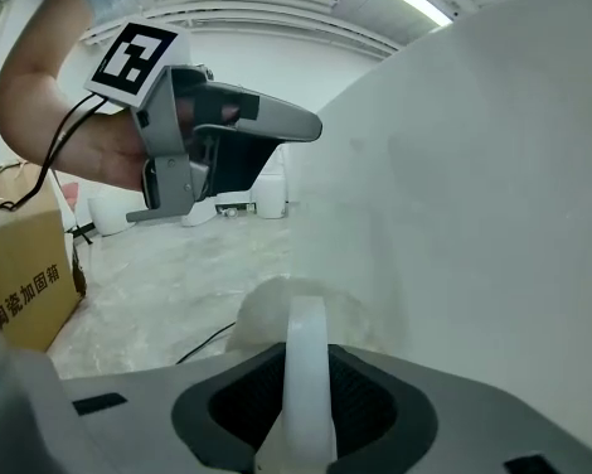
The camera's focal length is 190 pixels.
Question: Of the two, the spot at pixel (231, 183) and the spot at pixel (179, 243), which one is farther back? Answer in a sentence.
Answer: In this photo, of the spot at pixel (231, 183) and the spot at pixel (179, 243), the more distant one is the spot at pixel (179, 243).

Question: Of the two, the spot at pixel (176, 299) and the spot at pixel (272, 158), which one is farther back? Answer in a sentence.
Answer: In this photo, of the spot at pixel (176, 299) and the spot at pixel (272, 158), the more distant one is the spot at pixel (272, 158).

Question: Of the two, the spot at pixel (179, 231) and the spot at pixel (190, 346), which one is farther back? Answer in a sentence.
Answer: In this photo, of the spot at pixel (179, 231) and the spot at pixel (190, 346), the more distant one is the spot at pixel (179, 231).

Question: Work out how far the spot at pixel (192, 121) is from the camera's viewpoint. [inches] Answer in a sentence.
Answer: The camera sees the spot at pixel (192, 121) at a depth of 5.3 inches.

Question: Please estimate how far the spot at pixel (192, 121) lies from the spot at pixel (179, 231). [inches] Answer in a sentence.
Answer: Between the spot at pixel (192, 121) and the spot at pixel (179, 231), the distance is 73.5 inches.

